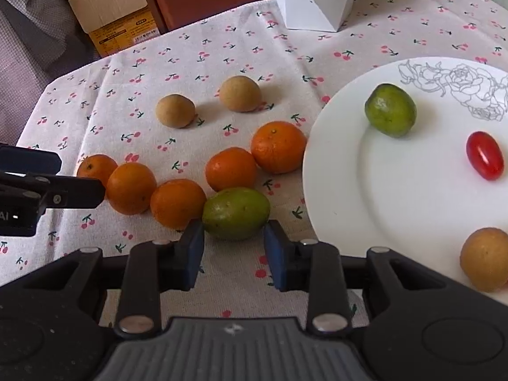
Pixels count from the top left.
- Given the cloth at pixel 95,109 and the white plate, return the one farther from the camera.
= cloth
